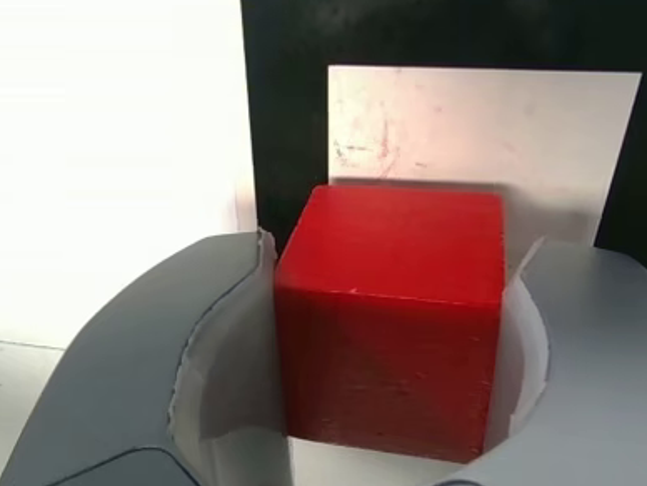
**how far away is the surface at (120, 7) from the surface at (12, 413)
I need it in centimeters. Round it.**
16 centimeters

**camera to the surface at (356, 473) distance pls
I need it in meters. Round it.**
0.20 meters

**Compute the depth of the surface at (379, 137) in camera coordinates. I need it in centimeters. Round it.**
15 centimeters

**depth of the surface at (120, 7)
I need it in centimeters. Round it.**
14 centimeters

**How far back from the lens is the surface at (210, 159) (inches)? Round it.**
6 inches

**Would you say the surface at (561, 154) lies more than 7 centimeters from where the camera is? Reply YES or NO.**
YES

